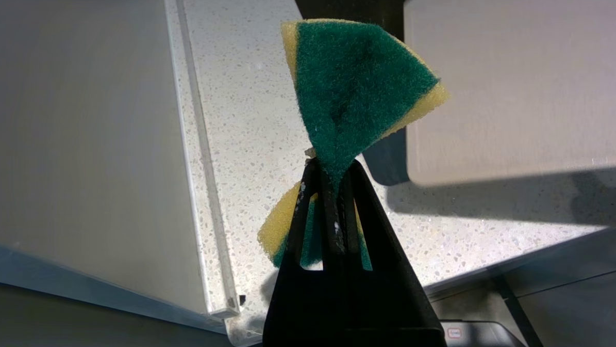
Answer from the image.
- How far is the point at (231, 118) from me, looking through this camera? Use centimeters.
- Estimated at 38.2 centimeters.
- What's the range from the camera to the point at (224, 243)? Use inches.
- That's 12.2 inches.
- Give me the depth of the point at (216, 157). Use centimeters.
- Around 35.7 centimeters.
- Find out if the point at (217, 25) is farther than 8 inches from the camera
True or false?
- True.
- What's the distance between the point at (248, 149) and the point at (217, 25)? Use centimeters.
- Around 21.7 centimeters.
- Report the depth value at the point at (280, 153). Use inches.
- Roughly 14.0 inches.
